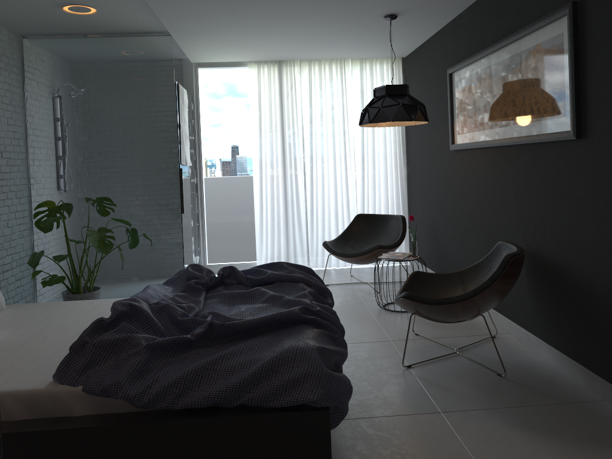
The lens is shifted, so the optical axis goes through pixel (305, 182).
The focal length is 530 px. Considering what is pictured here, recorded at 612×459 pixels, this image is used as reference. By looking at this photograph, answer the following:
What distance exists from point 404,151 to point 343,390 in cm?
456

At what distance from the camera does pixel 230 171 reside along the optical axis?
634cm

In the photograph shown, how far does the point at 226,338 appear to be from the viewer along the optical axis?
231cm

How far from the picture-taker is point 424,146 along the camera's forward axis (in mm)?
5629

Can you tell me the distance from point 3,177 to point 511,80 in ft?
13.5

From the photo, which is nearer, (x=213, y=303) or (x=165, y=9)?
(x=213, y=303)

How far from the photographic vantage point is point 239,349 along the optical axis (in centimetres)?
216

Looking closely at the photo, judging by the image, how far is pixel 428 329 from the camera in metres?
3.93

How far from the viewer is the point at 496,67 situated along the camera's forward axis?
376cm

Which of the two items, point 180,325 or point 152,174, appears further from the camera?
point 152,174

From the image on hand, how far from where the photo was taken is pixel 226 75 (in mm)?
6299

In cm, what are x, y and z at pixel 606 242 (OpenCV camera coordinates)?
(150, 30, 263)

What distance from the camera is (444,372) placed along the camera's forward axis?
10.2 feet

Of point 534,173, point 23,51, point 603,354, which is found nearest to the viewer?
point 603,354

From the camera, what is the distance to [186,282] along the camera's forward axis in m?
3.16

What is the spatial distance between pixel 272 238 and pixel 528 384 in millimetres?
3739

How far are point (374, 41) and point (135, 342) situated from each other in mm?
4079

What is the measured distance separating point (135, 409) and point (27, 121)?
380 cm

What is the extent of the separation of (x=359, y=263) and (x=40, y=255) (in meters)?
2.83

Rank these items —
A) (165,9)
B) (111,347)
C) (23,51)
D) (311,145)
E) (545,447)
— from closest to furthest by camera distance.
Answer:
(111,347) < (545,447) < (165,9) < (23,51) < (311,145)

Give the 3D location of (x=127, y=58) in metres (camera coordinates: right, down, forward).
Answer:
(-1.69, -1.17, 4.99)

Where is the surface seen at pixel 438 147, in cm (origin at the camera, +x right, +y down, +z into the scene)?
(129, -34, 514)

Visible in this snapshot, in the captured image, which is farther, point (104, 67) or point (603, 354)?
point (104, 67)
